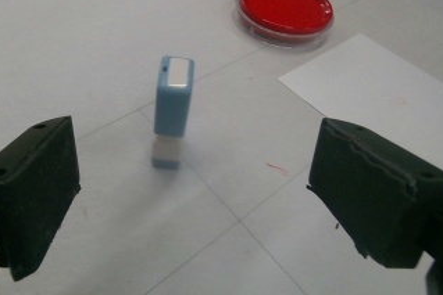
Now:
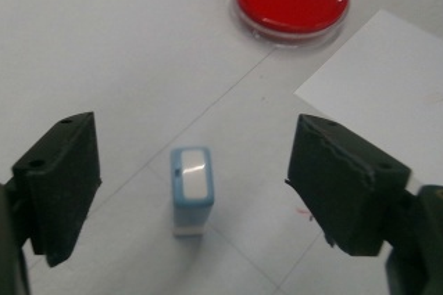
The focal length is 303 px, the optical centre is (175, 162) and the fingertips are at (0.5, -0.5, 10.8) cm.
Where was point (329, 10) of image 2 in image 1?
[317, 19]
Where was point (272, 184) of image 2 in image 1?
[249, 142]
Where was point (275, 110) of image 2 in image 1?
[259, 88]
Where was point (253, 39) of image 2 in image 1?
[249, 35]
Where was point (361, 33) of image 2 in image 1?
[343, 46]
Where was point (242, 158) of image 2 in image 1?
[224, 117]
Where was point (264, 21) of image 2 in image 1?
[262, 21]
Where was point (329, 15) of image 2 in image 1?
[317, 23]
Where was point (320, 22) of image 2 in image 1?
[308, 27]
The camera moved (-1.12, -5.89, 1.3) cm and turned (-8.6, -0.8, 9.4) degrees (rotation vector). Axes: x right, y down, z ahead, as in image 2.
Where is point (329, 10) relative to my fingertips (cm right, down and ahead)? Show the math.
In image 1: (317, 19)
Lens distortion: small
Without the rotation = (317, 19) rotated by (8.6, 0.8, -9.4) degrees = (304, -67)
Disparity in y = -67 − 10 = -77 px
Pixels from centre = -67 − 162 = -229 px
Depth = (focal length × move down − pixels from centre × move ahead) ÷ disparity = (303 × (-5.89) − (-229) × 1.3) ÷ (-77) = (-1784.67 − (-297.7)) ÷ (-77) = -1486.97 ÷ (-77) = 19.3 cm
Right of the camera ≈ 10.0 cm
Down from the camera ≈ -9.9 cm
From the fingertips = (right, down, depth) − fingertips = (10.0, -9.9, 19.3) − (0.5, -0.5, 10.8) = (9.5, -9.4, 8.5) cm
Would the fingertips close on that exact spot? no
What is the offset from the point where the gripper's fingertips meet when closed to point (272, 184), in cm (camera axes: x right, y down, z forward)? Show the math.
In image 1: (249, 142)
Lens distortion: small
Without the rotation = (249, 142) rotated by (8.6, 0.8, -9.4) degrees = (247, 83)
Disparity in y = 83 − 184 = -101 px
Pixels from centre = 83 − 162 = -79 px
Depth = (focal length × move down − pixels from centre × move ahead) ÷ disparity = (303 × (-5.89) − (-79) × 1.3) ÷ (-101) = (-1784.67 − (-102.7)) ÷ (-101) = -1681.97 ÷ (-101) = 16.7 cm
Right of the camera = (x − centre x) × depth ÷ focal length = (272 − 175) × 16.7 ÷ 303 = 5.3 cm
Down from the camera = (y − centre y) × depth ÷ focal length = (184 − 162) × 16.7 ÷ 303 = 1.2 cm
From the fingertips = (right, down, depth) − fingertips = (5.3, 1.2, 16.7) − (0.5, -0.5, 10.8) = (4.8, 1.7, 5.9) cm
Would the fingertips close on that exact spot? no
